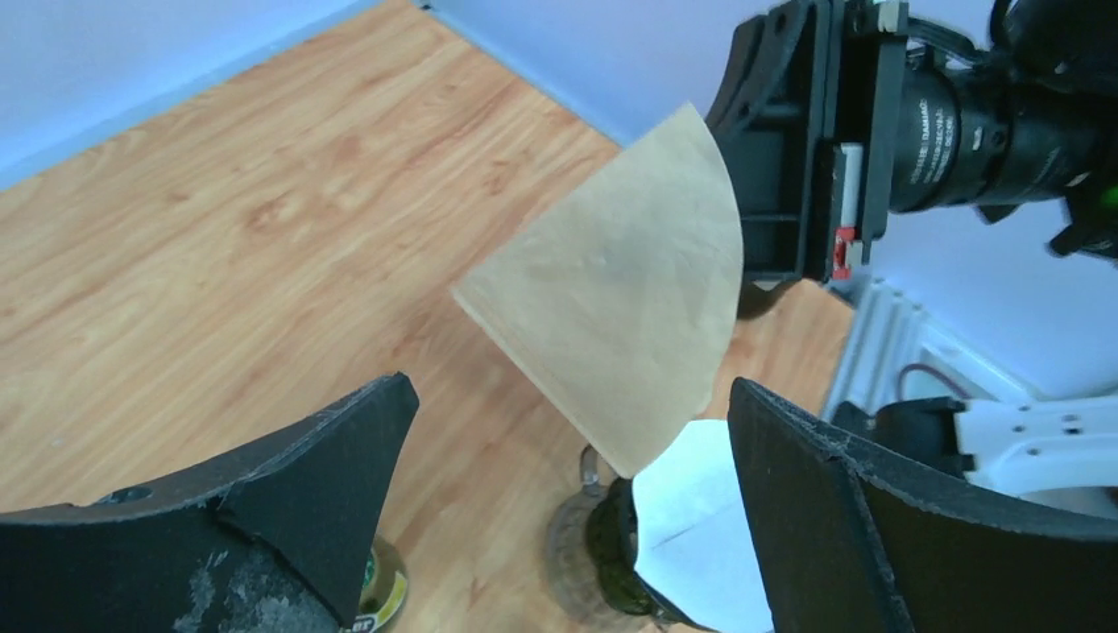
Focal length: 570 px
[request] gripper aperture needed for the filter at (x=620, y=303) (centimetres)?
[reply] 10.3 centimetres
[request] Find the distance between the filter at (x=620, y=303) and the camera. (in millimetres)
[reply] 225 millimetres
